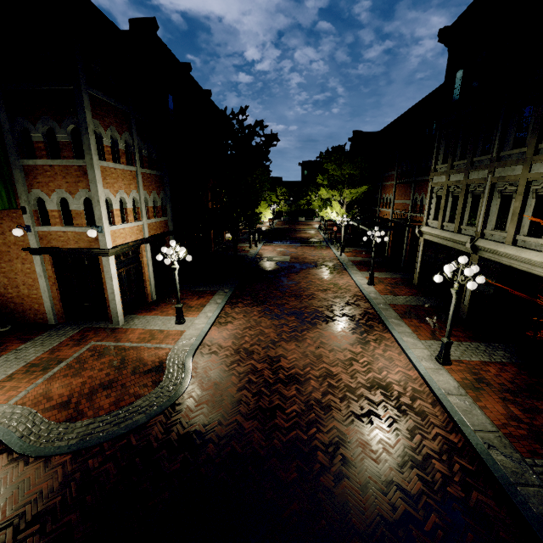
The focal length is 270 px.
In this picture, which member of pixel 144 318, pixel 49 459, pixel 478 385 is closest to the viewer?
pixel 49 459

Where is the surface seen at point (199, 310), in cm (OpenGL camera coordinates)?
(-356, -192, -1349)

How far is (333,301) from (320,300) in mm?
690

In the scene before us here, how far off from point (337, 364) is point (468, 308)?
745cm

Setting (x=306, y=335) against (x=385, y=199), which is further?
(x=385, y=199)

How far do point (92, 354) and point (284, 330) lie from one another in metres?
7.29

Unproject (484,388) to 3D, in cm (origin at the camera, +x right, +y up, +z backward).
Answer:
(631, -346, -805)

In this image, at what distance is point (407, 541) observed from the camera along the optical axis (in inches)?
180

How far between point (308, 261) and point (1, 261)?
63.2 feet

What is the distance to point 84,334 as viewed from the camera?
437 inches

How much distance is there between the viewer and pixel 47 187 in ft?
34.6

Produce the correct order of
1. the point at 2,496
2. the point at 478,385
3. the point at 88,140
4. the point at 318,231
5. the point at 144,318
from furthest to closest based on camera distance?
the point at 318,231 > the point at 144,318 > the point at 88,140 > the point at 478,385 > the point at 2,496

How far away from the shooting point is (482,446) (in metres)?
6.13

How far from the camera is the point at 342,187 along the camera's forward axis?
2797cm

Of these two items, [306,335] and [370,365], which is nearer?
[370,365]

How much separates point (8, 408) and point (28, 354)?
3054 mm

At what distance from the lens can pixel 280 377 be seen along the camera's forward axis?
28.6 feet

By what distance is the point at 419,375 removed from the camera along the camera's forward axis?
28.9ft

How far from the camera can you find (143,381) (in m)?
8.45

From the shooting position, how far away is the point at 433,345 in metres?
10.3

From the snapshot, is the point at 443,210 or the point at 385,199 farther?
the point at 385,199

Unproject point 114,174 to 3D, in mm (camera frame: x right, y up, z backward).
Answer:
(-6598, 4073, -11383)

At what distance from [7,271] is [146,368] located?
8.22 m
